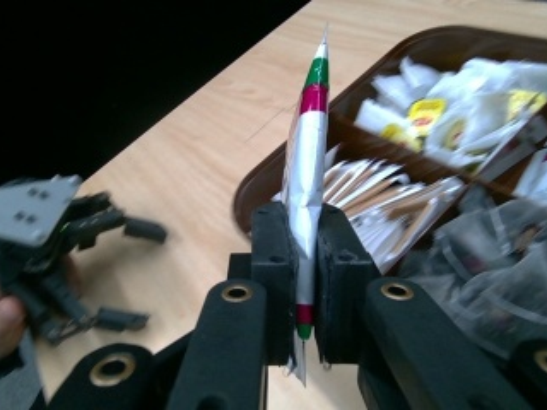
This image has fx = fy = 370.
### Distance of the spot at pixel (368,96) from the lens?
0.324 m

### Find a packet. Give the pixel, then the depth in m.
(305,163), 0.093 m

